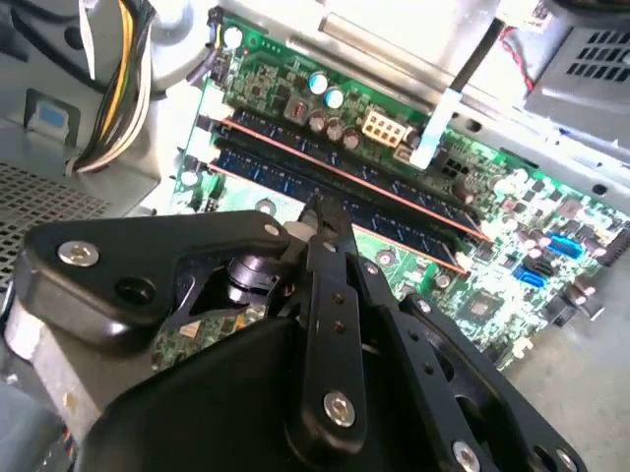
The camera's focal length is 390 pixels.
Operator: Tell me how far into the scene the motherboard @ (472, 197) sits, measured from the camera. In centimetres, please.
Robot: 19.7 cm
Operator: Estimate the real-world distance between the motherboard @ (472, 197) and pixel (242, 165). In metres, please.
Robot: 0.116 m
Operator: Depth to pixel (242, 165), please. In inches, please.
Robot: 7.2 in
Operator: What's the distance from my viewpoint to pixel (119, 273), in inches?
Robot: 2.7 in
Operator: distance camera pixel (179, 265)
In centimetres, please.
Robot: 8.2 cm
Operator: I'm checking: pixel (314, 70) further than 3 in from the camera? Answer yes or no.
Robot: Yes
